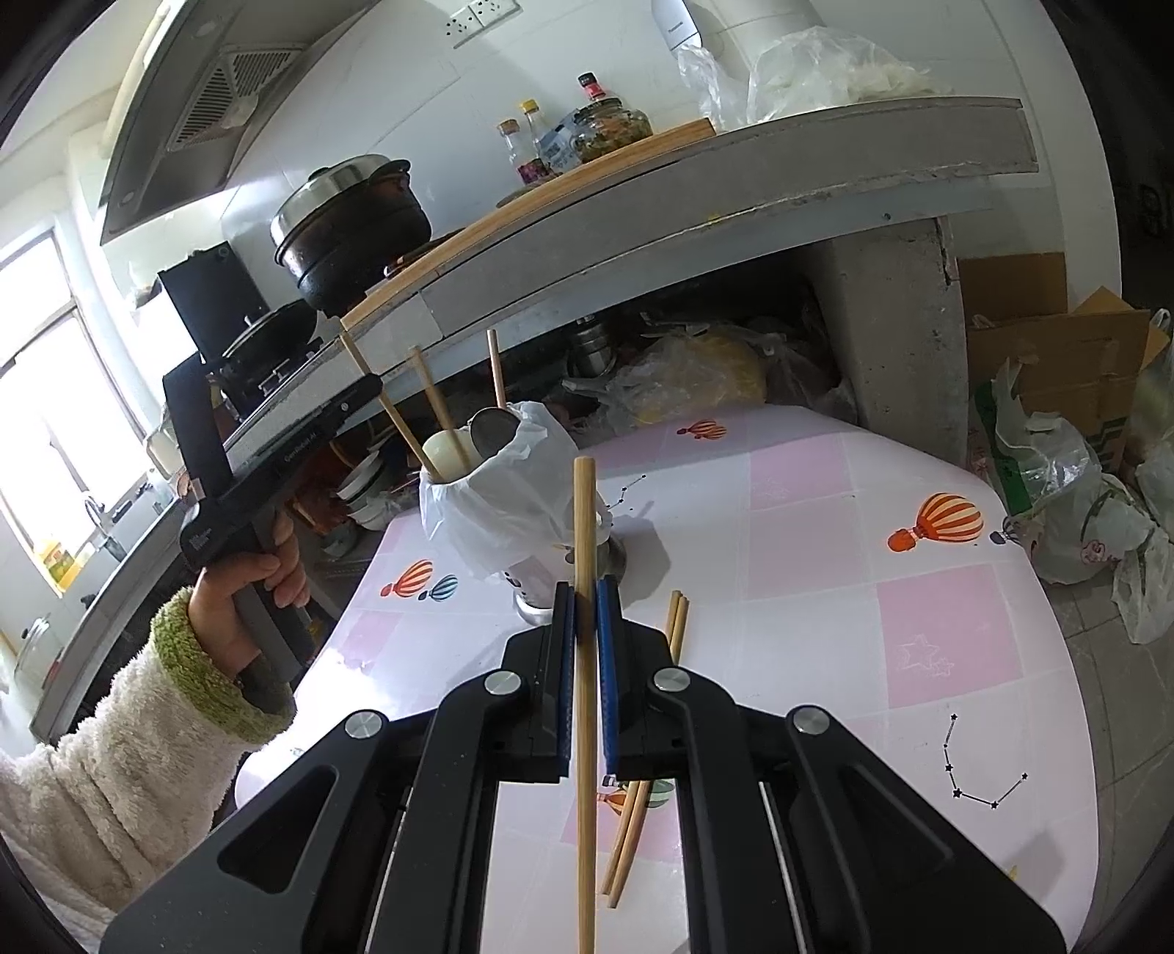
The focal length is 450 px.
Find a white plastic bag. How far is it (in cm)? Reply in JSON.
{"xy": [503, 514], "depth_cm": 31.7}
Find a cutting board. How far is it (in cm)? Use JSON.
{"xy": [580, 177], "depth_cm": 31.3}
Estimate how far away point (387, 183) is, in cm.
57.8
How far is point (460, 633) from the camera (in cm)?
43.9
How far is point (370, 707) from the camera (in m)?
0.402
